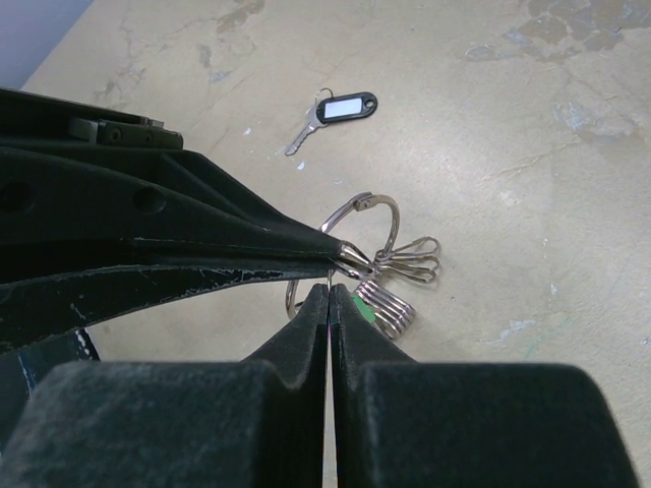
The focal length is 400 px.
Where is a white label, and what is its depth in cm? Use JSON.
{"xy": [347, 107], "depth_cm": 30.6}
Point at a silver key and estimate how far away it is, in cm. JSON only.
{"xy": [312, 124], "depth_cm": 31.7}
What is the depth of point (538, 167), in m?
0.238
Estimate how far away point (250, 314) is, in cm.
28.6
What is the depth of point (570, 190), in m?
0.227
